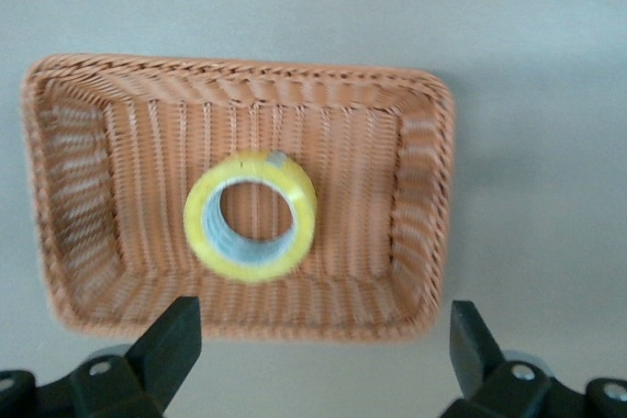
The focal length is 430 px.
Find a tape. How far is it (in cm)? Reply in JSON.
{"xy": [248, 269], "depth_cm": 37.5}
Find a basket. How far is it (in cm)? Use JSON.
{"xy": [423, 168], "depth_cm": 37.8}
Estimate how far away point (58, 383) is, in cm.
10.9
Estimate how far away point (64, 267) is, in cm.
36.6
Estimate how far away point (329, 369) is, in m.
0.458
